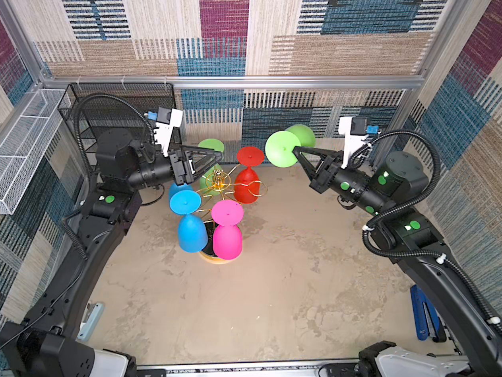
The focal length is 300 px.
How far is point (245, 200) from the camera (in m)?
0.94
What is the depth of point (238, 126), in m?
1.13
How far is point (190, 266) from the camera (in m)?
0.96
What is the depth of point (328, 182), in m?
0.55
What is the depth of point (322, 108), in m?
1.08
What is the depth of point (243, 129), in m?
1.15
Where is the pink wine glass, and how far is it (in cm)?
(227, 242), 77.3 cm
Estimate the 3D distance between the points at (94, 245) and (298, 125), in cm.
53.8
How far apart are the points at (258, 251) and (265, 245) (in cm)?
3.5
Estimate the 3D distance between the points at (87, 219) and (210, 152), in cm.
24.7
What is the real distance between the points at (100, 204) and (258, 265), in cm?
58.1
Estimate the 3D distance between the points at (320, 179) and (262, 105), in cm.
58.7
